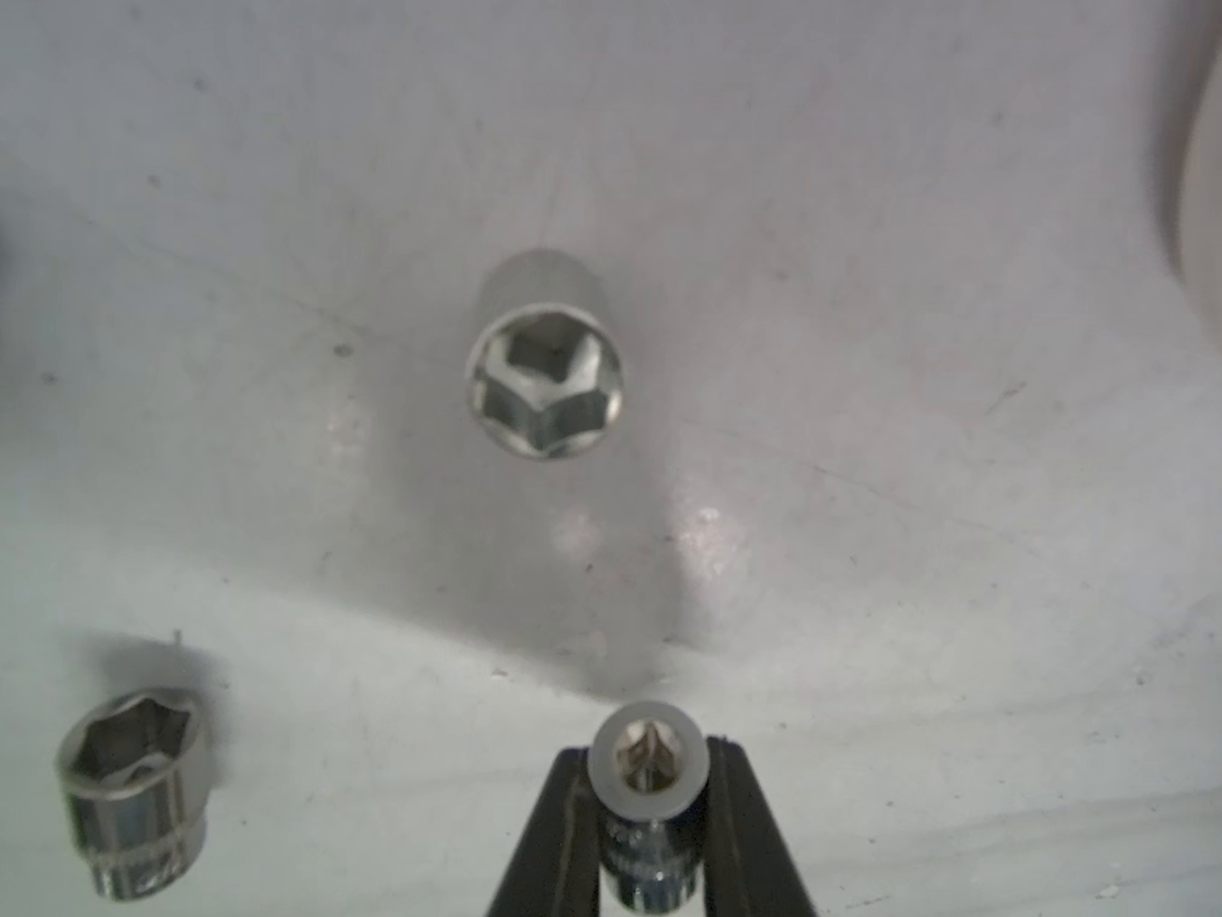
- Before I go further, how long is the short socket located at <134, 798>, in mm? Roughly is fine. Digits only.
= 27
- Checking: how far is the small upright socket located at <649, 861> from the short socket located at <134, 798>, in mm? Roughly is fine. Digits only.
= 68
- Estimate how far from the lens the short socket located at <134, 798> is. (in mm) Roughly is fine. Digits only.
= 80
